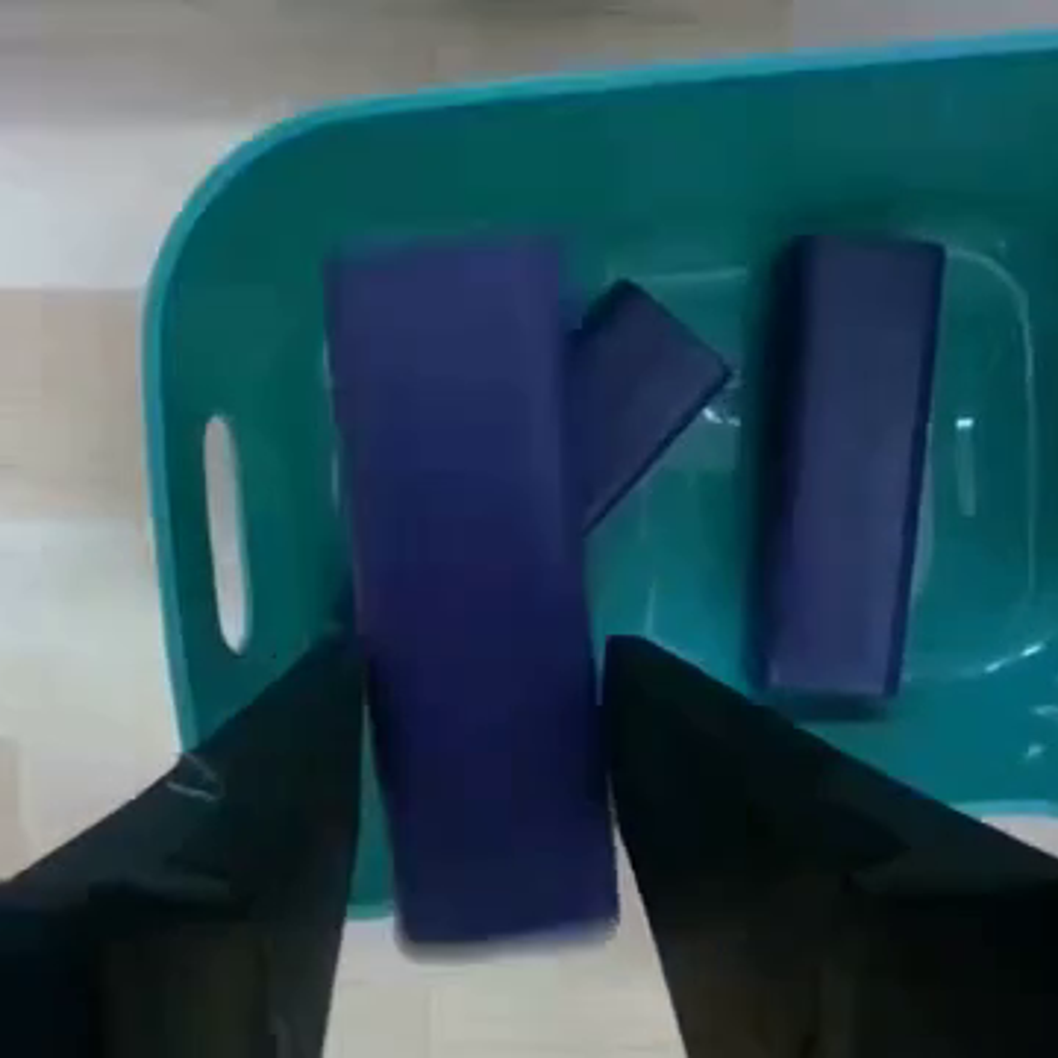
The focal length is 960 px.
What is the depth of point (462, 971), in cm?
19.1
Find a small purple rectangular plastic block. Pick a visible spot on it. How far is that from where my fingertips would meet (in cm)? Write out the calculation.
Where the fingertips would meet: at (504, 686), depth ≈ 10.9 cm
Small purple rectangular plastic block: at (859, 283), depth ≈ 15.9 cm
Ahead = object depth - fingertip depth = 15.9 - 10.9 = 5.0 cm
Right of the fingertips ≈ 6.4 cm
Down from the fingertips ≈ -5.9 cm
Distance = sqrt(ahead^2 + right^2 + down^2) = sqrt(5.0^2 + 6.4^2 + (-5.9)^2) = 10.0 cm
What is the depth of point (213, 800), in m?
0.067
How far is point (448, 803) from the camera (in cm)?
10.2
